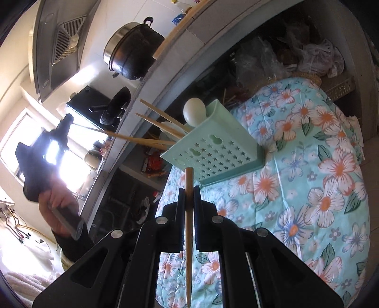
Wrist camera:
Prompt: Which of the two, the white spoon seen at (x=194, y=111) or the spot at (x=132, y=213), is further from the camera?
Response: The spot at (x=132, y=213).

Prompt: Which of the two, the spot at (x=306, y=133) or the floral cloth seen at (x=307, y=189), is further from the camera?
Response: The spot at (x=306, y=133).

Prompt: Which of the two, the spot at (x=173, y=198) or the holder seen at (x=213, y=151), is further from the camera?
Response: The spot at (x=173, y=198).

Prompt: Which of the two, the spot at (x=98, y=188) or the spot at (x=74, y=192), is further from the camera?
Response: The spot at (x=74, y=192).

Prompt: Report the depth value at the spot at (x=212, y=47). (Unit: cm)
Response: 26.7 cm.

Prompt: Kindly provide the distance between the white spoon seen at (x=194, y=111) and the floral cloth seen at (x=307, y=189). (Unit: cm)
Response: 24.3 cm.

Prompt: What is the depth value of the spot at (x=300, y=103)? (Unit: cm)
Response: 23.5 cm.

